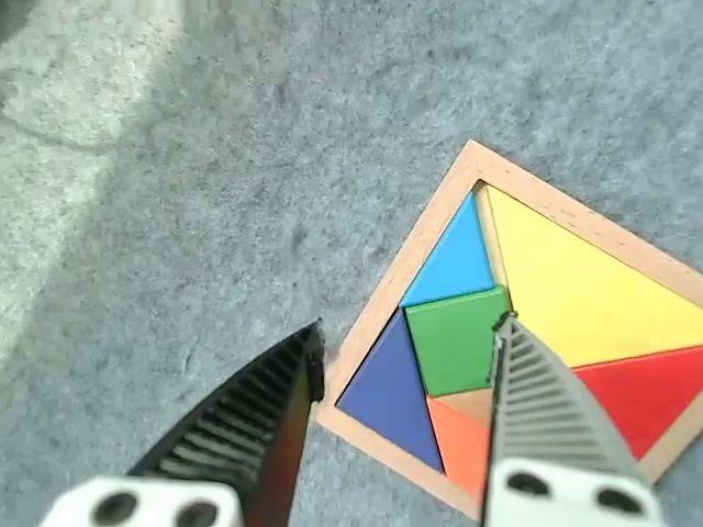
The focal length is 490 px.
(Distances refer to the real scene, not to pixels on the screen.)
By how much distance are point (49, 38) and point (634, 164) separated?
0.22m

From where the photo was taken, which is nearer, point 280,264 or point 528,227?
point 528,227

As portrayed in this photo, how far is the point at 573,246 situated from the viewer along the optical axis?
0.543ft

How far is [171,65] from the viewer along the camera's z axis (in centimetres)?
18.5

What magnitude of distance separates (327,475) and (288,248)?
3.88 inches

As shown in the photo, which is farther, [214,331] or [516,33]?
[214,331]

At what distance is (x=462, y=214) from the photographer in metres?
0.17

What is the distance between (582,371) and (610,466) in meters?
0.10

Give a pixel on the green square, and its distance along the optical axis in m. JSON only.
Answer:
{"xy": [456, 340], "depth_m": 0.178}

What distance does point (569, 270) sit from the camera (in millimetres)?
167

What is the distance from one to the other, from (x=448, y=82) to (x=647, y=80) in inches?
2.45

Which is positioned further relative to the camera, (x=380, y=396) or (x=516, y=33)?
(x=380, y=396)

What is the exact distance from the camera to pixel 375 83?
17.3 centimetres

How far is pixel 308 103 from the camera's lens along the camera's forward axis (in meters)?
0.18

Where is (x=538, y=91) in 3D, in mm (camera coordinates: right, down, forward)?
(62, -57, 165)

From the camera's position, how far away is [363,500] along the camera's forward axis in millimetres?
210

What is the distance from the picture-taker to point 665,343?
167mm

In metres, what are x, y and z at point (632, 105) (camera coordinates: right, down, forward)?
(0.091, -0.051, 0.161)
